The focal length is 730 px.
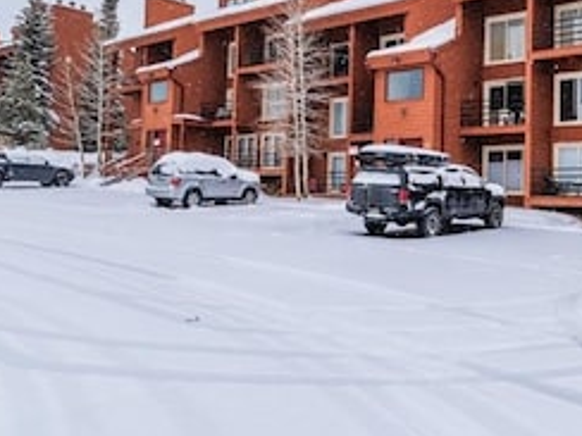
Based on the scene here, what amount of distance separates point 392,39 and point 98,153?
18637mm

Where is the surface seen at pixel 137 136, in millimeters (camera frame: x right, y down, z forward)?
(-8571, -4705, 41922)

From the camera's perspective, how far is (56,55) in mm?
50438

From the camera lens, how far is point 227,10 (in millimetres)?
35673

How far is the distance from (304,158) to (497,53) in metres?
8.77

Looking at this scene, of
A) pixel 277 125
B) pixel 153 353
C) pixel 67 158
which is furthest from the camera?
pixel 67 158

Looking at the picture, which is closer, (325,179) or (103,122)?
(325,179)

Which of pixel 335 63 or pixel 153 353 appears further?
pixel 335 63

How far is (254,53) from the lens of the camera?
34.9 metres

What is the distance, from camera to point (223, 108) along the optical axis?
36763mm

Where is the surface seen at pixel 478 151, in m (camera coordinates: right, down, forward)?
(6.80, -2.43, 25.83)

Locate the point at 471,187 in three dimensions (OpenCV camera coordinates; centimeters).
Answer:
(462, -81, 1838)

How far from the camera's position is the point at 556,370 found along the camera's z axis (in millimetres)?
6197

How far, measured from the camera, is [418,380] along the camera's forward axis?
5.80m

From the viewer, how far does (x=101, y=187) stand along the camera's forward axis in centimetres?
3576

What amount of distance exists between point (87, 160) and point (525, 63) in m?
29.7

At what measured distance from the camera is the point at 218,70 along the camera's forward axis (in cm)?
3708

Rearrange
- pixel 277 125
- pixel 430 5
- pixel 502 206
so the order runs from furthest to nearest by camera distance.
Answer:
pixel 277 125, pixel 430 5, pixel 502 206

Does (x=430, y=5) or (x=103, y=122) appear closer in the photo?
(x=430, y=5)

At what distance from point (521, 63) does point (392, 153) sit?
417 inches

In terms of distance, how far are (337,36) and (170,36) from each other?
11616mm

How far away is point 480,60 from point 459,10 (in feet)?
6.66

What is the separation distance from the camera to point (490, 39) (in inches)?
1025
